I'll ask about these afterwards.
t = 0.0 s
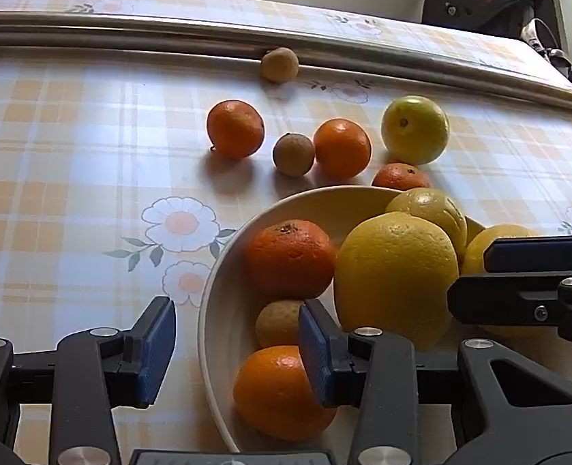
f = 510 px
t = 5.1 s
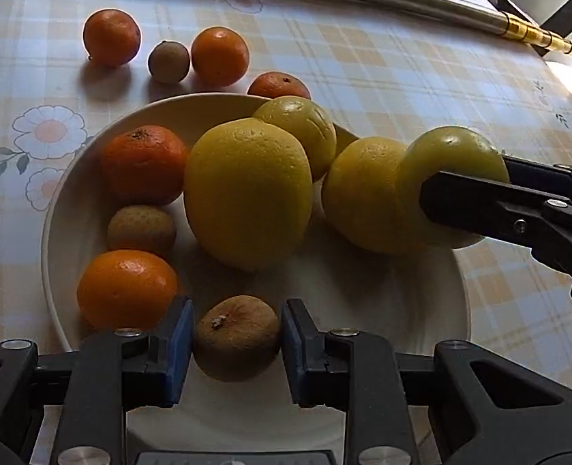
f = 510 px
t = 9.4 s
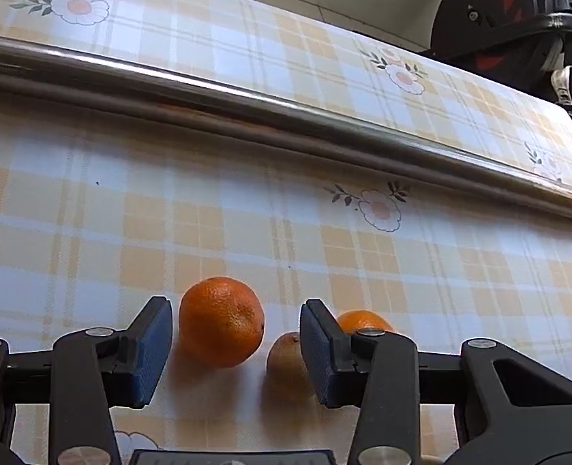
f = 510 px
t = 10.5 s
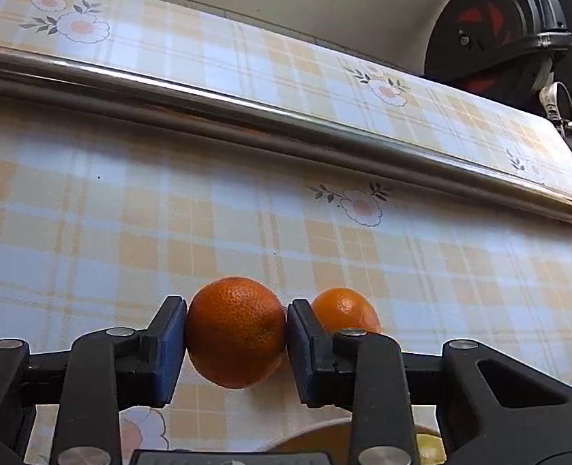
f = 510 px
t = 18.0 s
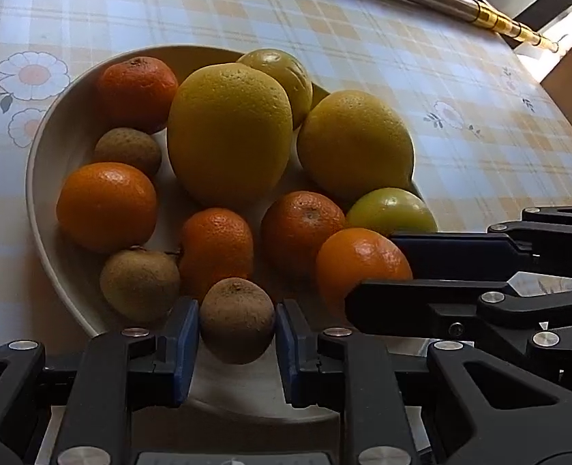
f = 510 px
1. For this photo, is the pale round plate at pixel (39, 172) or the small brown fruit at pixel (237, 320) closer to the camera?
small brown fruit
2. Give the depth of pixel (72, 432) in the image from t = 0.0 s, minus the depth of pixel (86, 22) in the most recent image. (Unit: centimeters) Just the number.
-20.5
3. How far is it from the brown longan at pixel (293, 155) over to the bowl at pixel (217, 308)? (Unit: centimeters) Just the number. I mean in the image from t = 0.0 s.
12.4
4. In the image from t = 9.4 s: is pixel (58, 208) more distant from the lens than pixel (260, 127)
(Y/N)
N
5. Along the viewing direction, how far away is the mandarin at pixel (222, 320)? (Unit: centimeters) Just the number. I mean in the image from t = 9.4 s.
18.6
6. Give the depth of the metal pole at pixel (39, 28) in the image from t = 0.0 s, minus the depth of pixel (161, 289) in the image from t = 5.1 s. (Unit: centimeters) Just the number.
14.5
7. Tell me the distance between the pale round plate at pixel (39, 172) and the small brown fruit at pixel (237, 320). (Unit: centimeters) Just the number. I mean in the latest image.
9.8
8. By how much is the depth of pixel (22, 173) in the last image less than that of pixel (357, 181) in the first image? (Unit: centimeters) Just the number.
12.3
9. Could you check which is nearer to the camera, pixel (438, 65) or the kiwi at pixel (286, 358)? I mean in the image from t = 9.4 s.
kiwi at pixel (286, 358)
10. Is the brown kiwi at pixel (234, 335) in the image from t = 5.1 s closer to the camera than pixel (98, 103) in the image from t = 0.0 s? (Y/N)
Y
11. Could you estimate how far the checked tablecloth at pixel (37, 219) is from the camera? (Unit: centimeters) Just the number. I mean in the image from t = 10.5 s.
21.8
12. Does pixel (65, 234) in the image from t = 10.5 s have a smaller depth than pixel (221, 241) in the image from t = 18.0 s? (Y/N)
N
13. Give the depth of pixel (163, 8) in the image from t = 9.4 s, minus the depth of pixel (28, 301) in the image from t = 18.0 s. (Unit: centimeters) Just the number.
14.7
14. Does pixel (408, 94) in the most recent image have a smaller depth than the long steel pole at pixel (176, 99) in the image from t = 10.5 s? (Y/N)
N
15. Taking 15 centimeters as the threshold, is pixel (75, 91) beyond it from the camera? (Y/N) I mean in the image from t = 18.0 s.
Y
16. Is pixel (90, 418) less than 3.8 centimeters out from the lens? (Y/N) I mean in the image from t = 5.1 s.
N
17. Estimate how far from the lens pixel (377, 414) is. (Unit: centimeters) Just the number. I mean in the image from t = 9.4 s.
7.5
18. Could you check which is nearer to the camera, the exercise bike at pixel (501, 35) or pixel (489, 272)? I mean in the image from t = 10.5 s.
pixel (489, 272)
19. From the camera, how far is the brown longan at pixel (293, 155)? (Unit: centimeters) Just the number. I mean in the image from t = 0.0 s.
29.4
